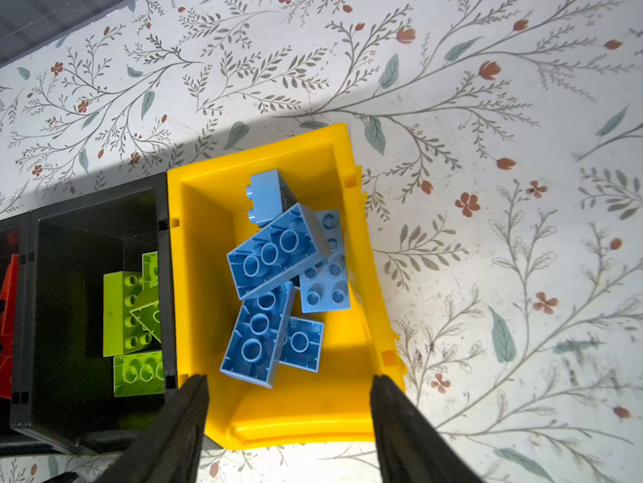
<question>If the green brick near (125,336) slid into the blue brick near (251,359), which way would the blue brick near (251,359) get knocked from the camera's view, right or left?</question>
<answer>right</answer>
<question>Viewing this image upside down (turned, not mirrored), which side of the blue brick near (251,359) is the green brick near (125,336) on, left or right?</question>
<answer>right</answer>
